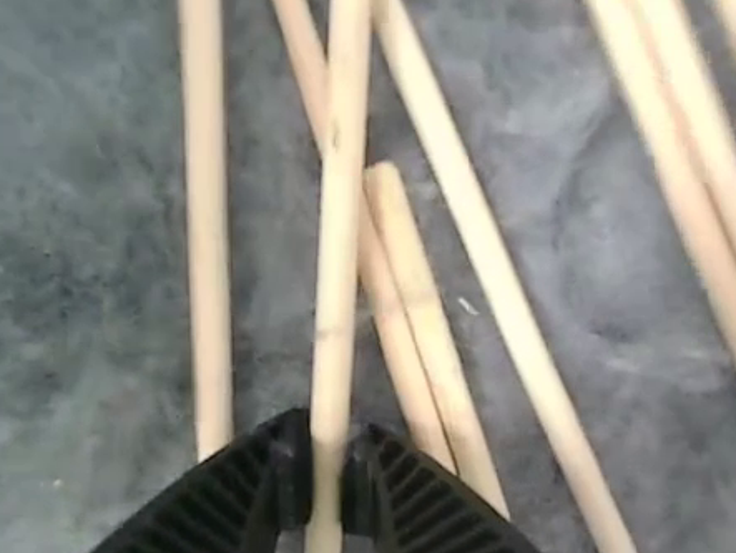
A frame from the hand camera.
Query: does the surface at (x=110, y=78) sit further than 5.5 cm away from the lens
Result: Yes
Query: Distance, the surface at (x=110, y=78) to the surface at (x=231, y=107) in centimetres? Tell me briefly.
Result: About 1.9 cm.
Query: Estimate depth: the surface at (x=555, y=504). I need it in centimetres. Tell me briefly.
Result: Roughly 12.8 cm from the viewpoint.
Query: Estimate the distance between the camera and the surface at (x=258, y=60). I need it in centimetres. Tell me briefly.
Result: I'd estimate 12.0 cm.
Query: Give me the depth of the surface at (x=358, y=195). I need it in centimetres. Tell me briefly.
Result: The surface at (x=358, y=195) sits about 11.9 cm away.
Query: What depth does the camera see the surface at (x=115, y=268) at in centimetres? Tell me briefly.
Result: That's 12.3 cm.
